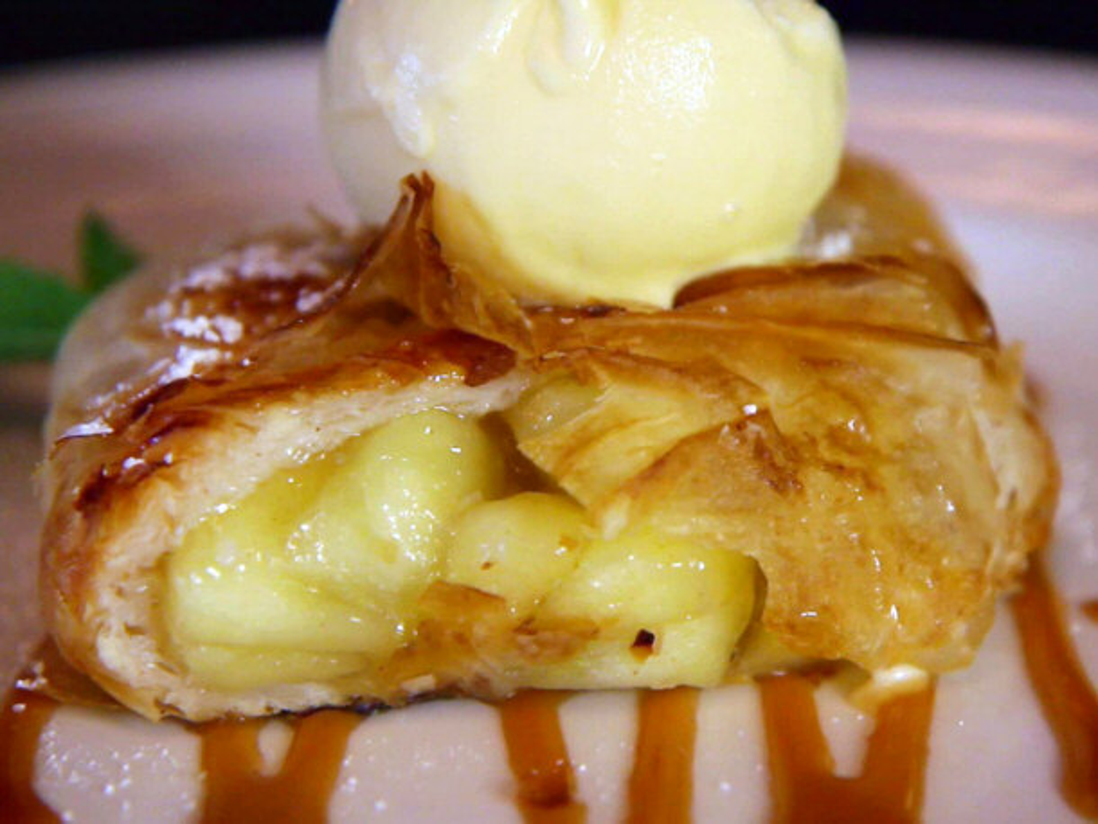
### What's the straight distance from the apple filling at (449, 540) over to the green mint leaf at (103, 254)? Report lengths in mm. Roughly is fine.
94

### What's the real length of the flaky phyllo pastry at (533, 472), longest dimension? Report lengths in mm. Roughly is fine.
96

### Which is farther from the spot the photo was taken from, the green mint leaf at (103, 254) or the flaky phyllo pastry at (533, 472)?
green mint leaf

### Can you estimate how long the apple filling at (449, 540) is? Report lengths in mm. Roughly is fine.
56

